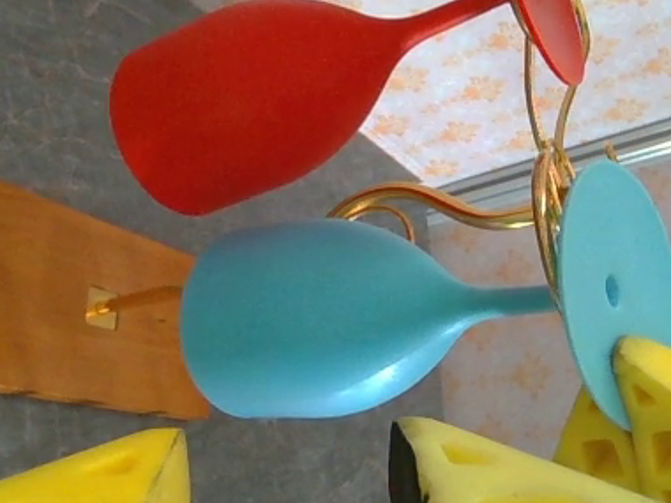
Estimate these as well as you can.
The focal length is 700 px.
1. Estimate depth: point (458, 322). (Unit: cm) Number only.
21.2
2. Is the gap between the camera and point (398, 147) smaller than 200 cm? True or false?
true
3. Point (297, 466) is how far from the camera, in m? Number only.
0.626
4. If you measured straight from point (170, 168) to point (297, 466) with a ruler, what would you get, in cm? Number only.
41.4
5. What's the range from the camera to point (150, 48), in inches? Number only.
10.9
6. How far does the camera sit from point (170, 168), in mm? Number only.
278
